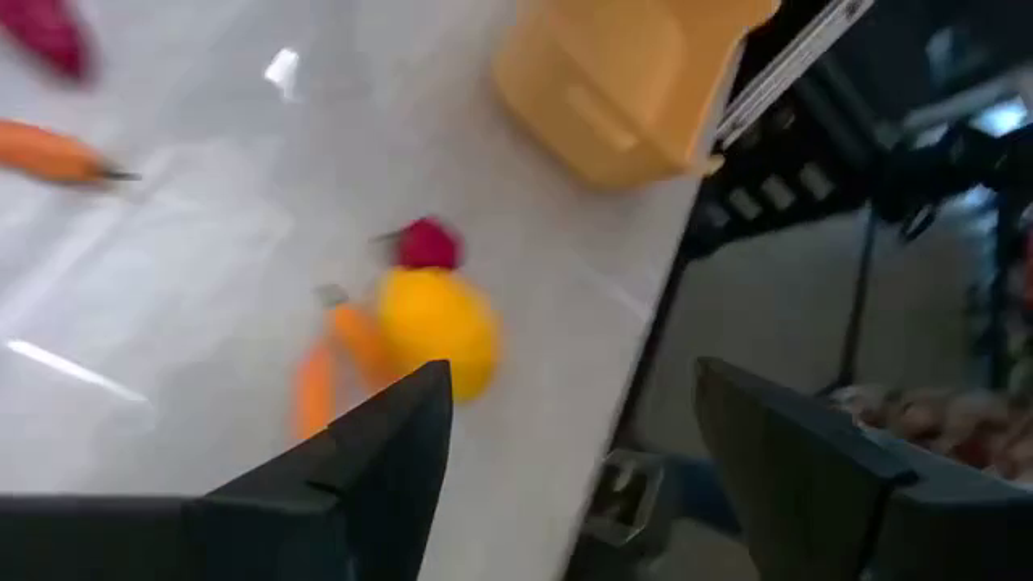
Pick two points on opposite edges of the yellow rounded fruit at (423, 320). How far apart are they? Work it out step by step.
Actual span: about 6.2 cm
Endpoints: (377, 295), (498, 360)
Apparent span = sqrt((498 - 377)^2 + (360 - 295)^2) = 137 px
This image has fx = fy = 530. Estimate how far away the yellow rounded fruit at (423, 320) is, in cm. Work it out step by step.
Distance from the camera = focal length * actual span / apparent span = 530 * 6.2 / 137 = 24.0 cm
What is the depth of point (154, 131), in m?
0.219
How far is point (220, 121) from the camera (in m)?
0.233
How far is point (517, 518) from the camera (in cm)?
28.4
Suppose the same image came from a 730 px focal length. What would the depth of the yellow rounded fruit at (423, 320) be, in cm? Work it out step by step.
Distance from the camera = focal length * actual span / apparent span = 730 * 6.2 / 137 = 33.0 cm
